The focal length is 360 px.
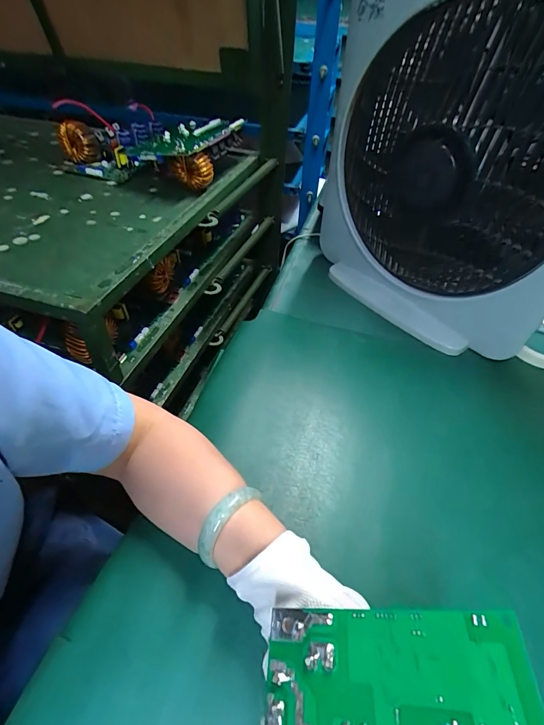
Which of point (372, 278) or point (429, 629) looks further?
point (372, 278)

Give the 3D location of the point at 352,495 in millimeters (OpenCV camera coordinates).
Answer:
(84, 140, 379)

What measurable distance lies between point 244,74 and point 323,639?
2.404 ft

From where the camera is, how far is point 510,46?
0.357 m

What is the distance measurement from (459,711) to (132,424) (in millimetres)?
299

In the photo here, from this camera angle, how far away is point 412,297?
1.796ft

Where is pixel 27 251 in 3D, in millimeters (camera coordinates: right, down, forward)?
(-313, -142, 463)

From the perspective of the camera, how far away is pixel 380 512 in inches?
14.60

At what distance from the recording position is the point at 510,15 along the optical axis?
338 millimetres

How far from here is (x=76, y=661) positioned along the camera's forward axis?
0.920 feet

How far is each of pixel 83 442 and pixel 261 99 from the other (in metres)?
0.609

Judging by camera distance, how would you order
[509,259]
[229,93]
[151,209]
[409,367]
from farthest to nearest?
1. [229,93]
2. [151,209]
3. [409,367]
4. [509,259]

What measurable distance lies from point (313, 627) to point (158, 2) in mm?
862

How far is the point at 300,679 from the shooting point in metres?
0.206

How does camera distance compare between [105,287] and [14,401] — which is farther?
[105,287]

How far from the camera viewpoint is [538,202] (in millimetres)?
374

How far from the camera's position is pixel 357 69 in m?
0.598

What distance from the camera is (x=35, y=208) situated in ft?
1.763

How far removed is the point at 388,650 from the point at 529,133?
466 millimetres

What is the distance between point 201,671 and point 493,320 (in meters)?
0.504

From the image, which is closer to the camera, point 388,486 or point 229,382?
point 388,486

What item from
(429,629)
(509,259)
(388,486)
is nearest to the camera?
(429,629)

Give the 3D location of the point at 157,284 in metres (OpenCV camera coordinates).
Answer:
(-0.177, -0.120, 0.558)
